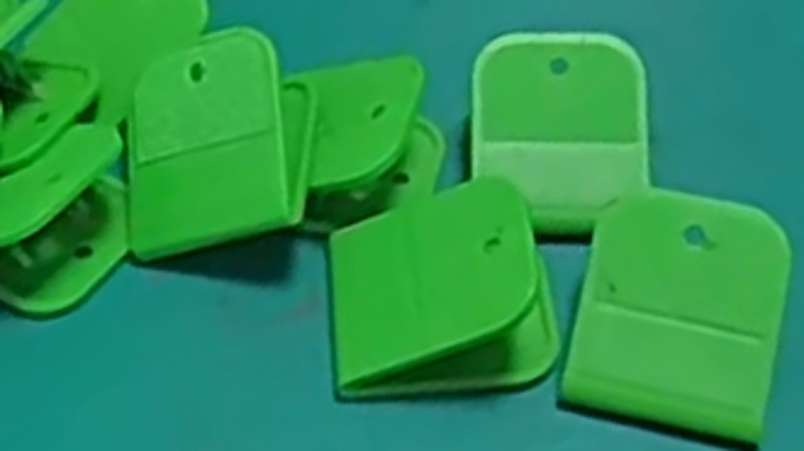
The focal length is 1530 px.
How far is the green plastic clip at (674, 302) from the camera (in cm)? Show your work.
Endpoints: (707, 197), (658, 425)
True size ~ 5.6 cm
Apparent size = sqrt((707 - 658)**2 + (425 - 197)**2) = 233 px
Distance = focal length * true size / apparent size = 1530 * 5.6 / 233 = 36.8 cm
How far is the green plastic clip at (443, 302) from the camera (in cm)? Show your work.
Endpoints: (330, 300), (551, 302)
True size ~ 5.4 cm
Apparent size = sqrt((551 - 330)**2 + (302 - 300)**2) = 221 px
Distance = focal length * true size / apparent size = 1530 * 5.4 / 221 = 37.4 cm
